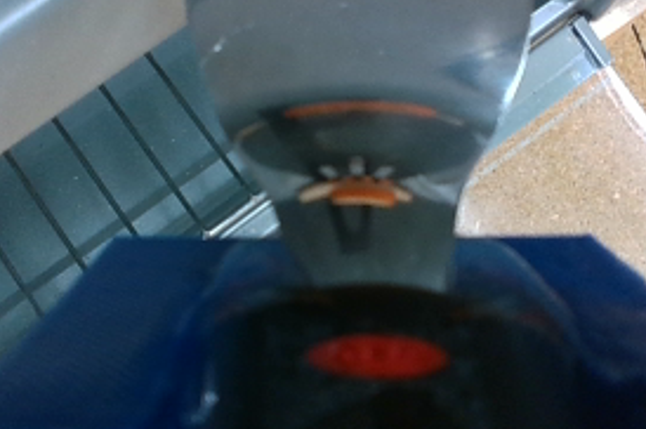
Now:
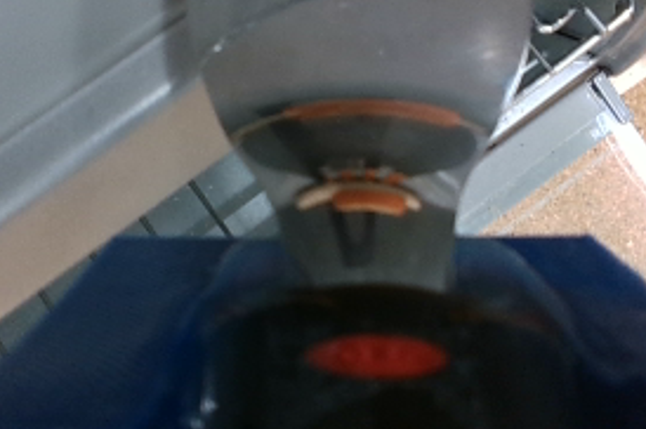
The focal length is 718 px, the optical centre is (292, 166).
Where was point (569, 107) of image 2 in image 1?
[550, 50]
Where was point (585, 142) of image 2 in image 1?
[567, 83]
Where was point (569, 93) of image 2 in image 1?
[550, 37]
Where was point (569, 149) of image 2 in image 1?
[551, 91]
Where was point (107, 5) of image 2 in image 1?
out of view
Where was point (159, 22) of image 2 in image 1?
out of view
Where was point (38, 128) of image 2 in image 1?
out of view
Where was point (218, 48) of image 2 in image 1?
moved
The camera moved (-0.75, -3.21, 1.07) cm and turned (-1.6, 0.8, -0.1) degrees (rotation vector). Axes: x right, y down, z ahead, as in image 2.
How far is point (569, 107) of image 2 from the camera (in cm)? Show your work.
Same point in image 1: (550, 50)
Lens distortion: small
With the camera's turn undone = (550, 50) rotated by (1.6, -0.8, 0.1) degrees = (540, 30)
Disparity in y = 30 - 107 = -77 px
Pixels from centre = 30 - 166 = -136 px
Depth = (focal length * move down - pixels from centre * move ahead) / disparity = (718 * (-3.21) - (-136) * 1.07) / (-77) = (-2304.78 - (-145.52)) / (-77) = -2159.26 / (-77) = 28.0 cm
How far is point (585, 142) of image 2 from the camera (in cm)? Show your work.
Same point in image 1: (567, 83)
Lens distortion: small
With the camera's turn undone = (567, 83) rotated by (1.6, -0.8, 0.1) degrees = (557, 64)
Disparity in y = 64 - 142 = -78 px
Pixels from centre = 64 - 166 = -102 px
Depth = (focal length * move down - pixels from centre * move ahead) / disparity = (718 * (-3.21) - (-102) * 1.07) / (-78) = (-2304.78 - (-109.14)) / (-78) = -2195.64 / (-78) = 28.1 cm
